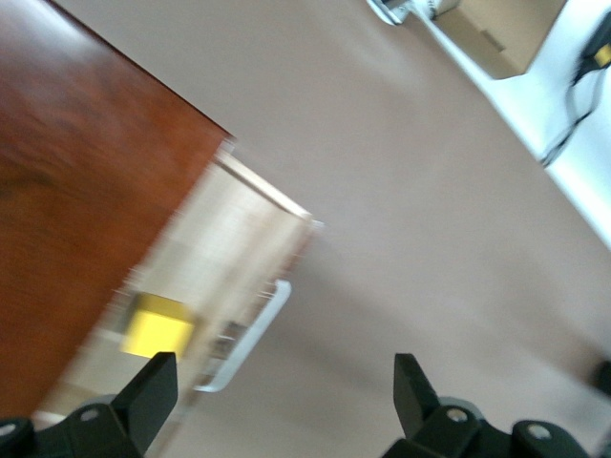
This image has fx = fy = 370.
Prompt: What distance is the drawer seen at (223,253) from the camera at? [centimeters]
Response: 56.2 centimeters

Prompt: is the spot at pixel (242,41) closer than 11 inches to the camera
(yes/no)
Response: No

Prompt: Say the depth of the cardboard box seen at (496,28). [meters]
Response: 0.622 meters

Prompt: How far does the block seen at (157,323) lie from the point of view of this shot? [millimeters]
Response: 397 millimeters

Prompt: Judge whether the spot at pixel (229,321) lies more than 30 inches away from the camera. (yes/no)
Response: No

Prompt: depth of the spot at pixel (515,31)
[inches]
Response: 25.0 inches

